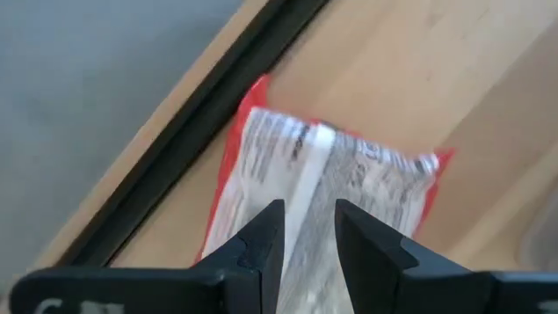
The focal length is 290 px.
(1) How far does the surface at (425, 52) lie from the point of view of this shot, in millimeters?
Solution: 158
(2) The surface at (426, 96) — depth, in millimeters?
Solution: 159
(3) What's the as-the-crow-flies distance from the surface at (436, 148) to the surface at (426, 96), in millimeters?
Solution: 30
(4) Is the separation between the surface at (488, 68) and the camera under 70 millimeters?
Solution: No
